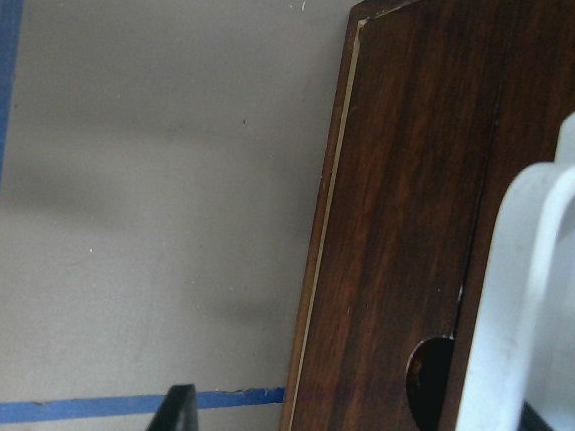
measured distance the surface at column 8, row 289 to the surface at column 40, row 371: 4.2 centimetres
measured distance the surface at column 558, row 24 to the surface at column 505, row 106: 3.0 centimetres
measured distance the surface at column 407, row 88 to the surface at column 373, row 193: 5.1 centimetres
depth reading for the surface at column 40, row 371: 21.7 centimetres
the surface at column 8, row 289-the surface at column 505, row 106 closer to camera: The surface at column 505, row 106
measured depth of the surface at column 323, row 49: 26.0 centimetres
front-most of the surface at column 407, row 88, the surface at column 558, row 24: The surface at column 558, row 24
